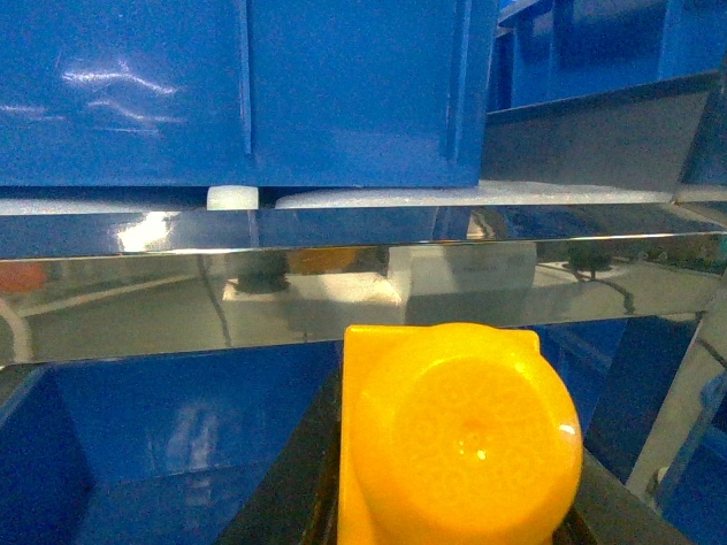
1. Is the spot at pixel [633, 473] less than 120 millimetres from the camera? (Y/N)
N
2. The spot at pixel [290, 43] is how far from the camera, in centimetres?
approx. 20.5 centimetres
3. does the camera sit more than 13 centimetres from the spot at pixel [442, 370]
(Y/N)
N
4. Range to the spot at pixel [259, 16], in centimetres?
approx. 19.9 centimetres
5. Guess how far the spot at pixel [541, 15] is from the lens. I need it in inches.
approx. 18.8 inches
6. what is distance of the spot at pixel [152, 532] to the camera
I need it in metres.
approx. 0.512 metres
